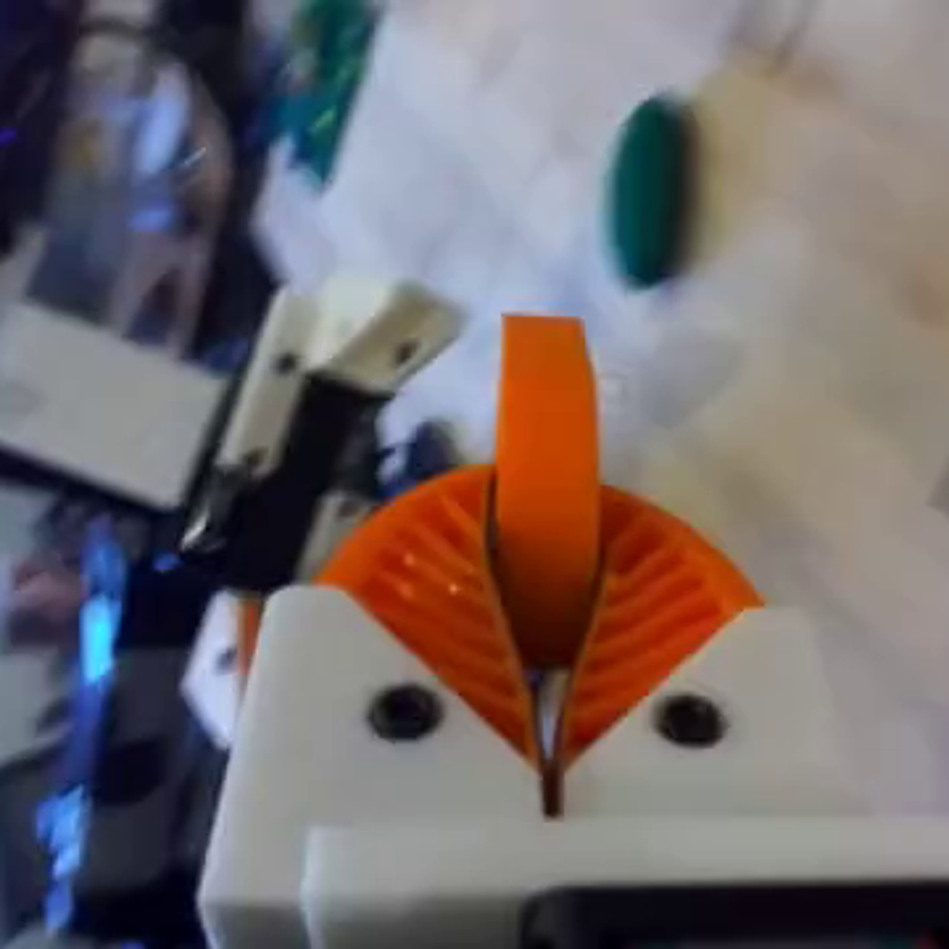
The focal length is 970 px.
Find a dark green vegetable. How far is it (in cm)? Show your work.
Pixel: (652, 185)
Opposite edges: (652, 96), (652, 286)
Apparent size = 286 − 96 = 190 px
Actual size ≈ 8.8 cm
Distance = focal length × actual size ÷ apparent size = 970 × 8.8 ÷ 190 = 44.9 cm
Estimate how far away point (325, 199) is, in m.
0.838
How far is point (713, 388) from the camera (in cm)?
42.3
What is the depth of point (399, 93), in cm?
72.2
